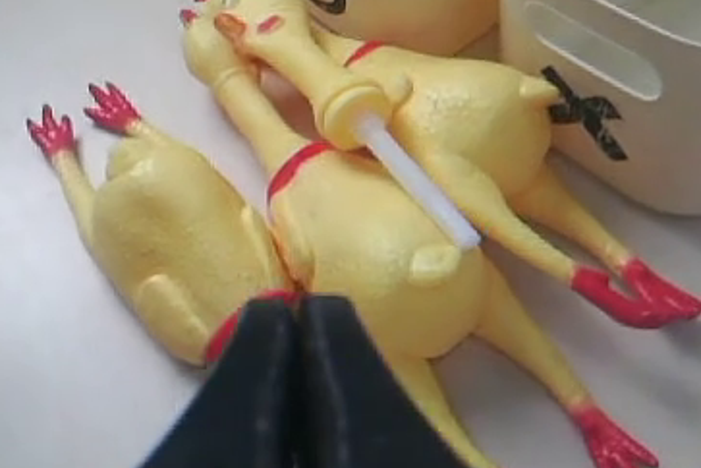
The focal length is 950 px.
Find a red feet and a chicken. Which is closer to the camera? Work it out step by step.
Red feet: pixel (618, 457), depth: about 43.3 cm
Chicken: pixel (168, 229), depth: about 48.2 cm
Compare the depths: 43.3 < 48.2
Closer to the camera: red feet
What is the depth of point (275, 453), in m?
0.083
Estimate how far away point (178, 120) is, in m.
0.616
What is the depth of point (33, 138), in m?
0.612
